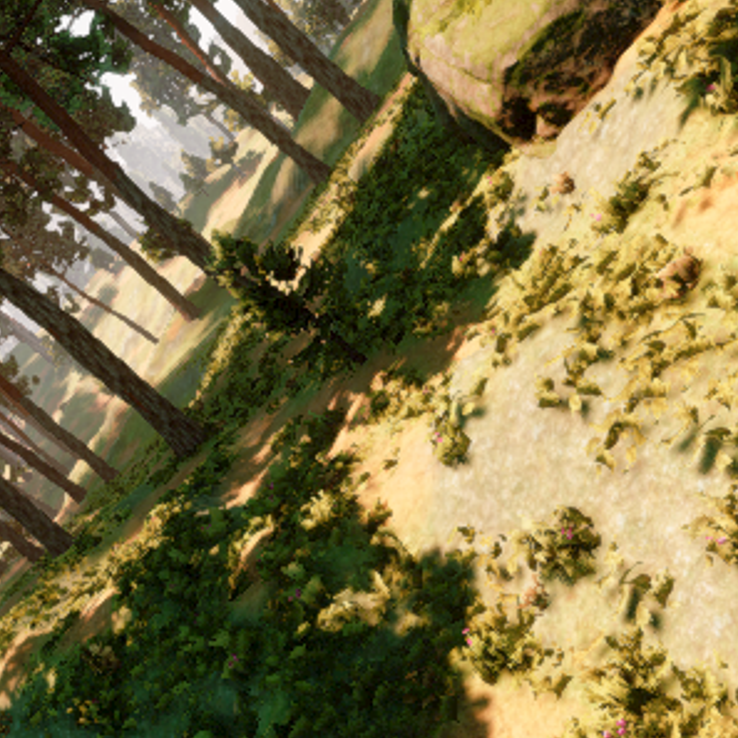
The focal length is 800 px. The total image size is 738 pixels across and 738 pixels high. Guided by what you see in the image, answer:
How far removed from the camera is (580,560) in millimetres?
8005

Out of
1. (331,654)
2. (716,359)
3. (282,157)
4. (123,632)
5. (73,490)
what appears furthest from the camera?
(282,157)

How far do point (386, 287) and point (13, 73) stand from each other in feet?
37.7

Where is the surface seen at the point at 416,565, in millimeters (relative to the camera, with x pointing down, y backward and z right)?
(2301, -9642, 454)

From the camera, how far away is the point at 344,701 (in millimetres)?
9119

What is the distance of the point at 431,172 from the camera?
16.1m

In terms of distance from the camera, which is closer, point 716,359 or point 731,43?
point 716,359

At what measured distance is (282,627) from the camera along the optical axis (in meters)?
10.0

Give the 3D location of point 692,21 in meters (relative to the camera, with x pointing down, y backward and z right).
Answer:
(-3.99, -9.93, 3.55)

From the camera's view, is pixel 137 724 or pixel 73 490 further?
pixel 73 490

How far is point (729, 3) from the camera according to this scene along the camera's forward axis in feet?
32.2

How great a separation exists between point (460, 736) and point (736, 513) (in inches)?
141

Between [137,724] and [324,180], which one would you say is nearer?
[137,724]

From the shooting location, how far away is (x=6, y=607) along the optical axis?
2652 cm

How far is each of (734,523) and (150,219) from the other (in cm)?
1728

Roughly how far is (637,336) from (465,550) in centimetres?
298

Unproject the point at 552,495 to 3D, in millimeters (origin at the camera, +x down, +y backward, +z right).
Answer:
(1261, -8462, 1727)

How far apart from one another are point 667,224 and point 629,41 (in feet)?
13.1

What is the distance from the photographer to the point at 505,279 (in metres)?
12.3

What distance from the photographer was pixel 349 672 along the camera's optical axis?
367 inches

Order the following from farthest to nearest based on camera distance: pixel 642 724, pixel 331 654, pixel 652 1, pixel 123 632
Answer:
pixel 123 632, pixel 652 1, pixel 331 654, pixel 642 724

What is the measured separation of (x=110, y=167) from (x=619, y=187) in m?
15.1

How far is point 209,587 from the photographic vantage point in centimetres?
1244
